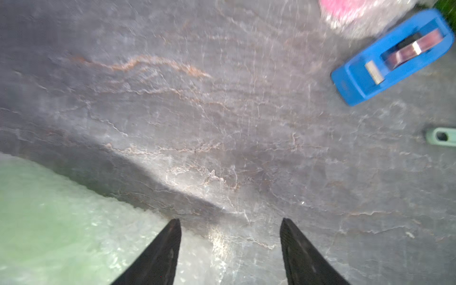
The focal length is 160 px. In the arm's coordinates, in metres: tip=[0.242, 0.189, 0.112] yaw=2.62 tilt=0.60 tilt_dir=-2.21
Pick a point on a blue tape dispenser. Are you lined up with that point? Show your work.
Blue tape dispenser: pixel (399, 57)
Where the gripper would land if lowered vertically: (223, 194)
Error right in the picture: about 0.200 m
Error up in the picture: about 0.148 m
Picture right, in the arm's axes = (cos(yaw), sin(yaw)) = (cos(2.62), sin(2.62)) = (-0.867, 0.498)
Picture up, in the arm's axes = (-sin(yaw), cos(yaw)) = (-0.498, -0.867)
Move = error right * picture right + error up * picture up = 0.200 * (-0.867, 0.498) + 0.148 * (-0.498, -0.867) = (-0.247, -0.029) m
New position = tip + move = (0.242, 0.189) + (-0.247, -0.029) = (-0.005, 0.160) m
Distance to move = sqrt((-0.247)^2 + (-0.029)^2) = 0.249 m
Lined up (within 0.02 m)? 0.249 >= 0.02, so no
